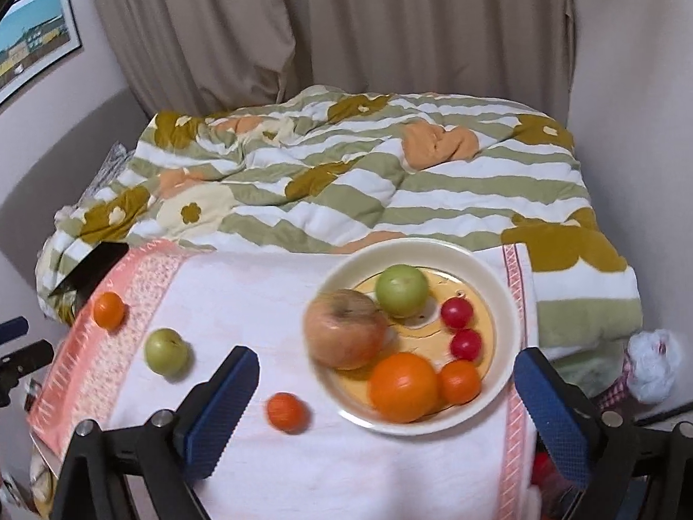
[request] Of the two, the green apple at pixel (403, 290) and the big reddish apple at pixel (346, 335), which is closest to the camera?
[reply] big reddish apple
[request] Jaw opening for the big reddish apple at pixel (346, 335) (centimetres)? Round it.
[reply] 7
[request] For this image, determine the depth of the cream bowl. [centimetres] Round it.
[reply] 27
